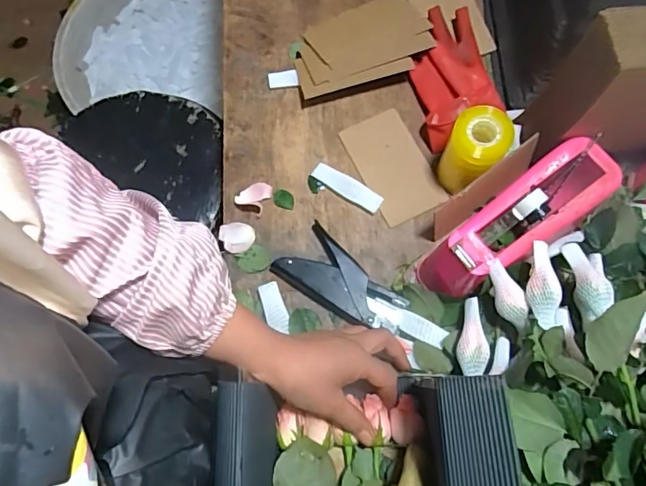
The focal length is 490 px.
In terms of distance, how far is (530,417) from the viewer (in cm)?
43.4

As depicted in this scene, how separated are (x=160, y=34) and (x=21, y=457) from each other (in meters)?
1.31

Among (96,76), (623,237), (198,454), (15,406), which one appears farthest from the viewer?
(96,76)

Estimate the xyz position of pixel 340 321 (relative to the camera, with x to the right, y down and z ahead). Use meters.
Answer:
(0.019, 0.088, 0.548)

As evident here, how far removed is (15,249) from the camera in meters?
0.26

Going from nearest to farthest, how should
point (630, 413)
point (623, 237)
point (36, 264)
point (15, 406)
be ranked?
point (15, 406) < point (36, 264) < point (630, 413) < point (623, 237)

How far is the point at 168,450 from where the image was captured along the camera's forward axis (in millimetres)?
352

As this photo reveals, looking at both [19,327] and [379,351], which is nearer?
[19,327]

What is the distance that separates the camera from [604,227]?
0.53 meters

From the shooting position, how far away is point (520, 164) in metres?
0.53

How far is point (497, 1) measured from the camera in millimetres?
616

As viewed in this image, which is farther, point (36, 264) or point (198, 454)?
point (198, 454)

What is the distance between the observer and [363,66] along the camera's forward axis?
0.59m

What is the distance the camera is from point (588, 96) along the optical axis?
1.411 feet

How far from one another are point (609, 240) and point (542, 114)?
15.2 centimetres

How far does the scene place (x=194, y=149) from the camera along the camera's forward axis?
2.303 ft

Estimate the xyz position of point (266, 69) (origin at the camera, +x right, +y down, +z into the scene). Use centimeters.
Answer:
(-7.4, -22.6, 63.9)

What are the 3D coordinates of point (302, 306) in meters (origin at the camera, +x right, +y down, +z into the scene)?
(-0.024, 0.072, 0.555)

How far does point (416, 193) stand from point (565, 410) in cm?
27.4

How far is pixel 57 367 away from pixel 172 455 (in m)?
0.18

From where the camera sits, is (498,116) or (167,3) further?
(167,3)

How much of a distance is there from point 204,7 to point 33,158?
3.768 feet

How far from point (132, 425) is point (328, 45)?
0.49 m
